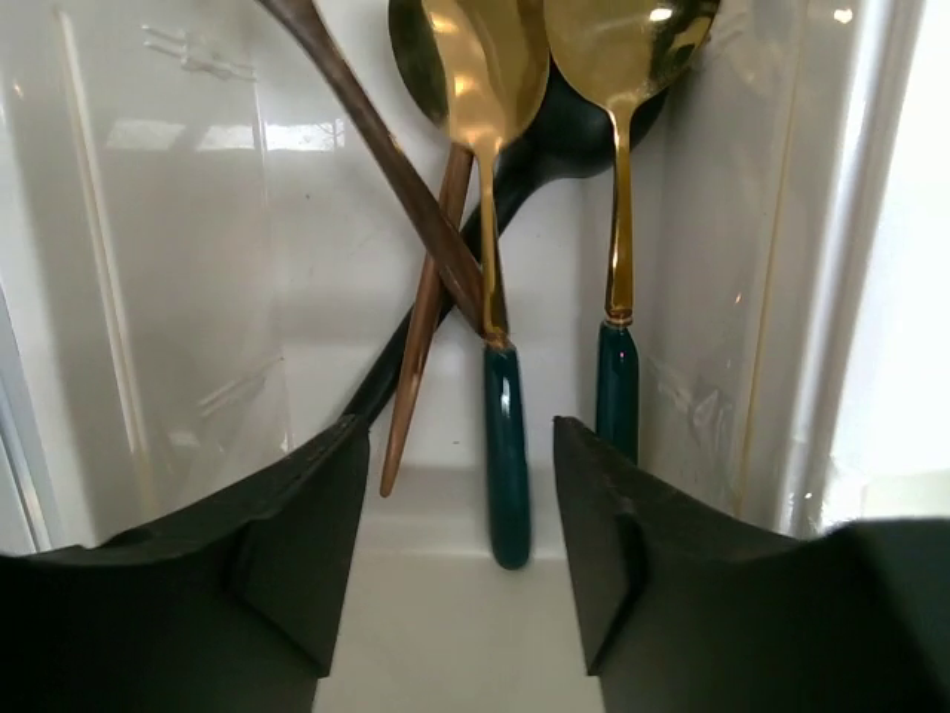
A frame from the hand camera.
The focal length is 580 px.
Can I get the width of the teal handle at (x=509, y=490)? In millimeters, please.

12 mm

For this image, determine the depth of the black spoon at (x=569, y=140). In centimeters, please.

14.9 cm

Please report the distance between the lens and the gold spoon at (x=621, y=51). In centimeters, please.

12.5 cm

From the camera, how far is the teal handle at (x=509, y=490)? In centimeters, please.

18.9 cm

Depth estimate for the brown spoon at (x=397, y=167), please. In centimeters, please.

15.5 cm

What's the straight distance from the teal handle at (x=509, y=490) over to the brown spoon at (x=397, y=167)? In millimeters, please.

105 mm

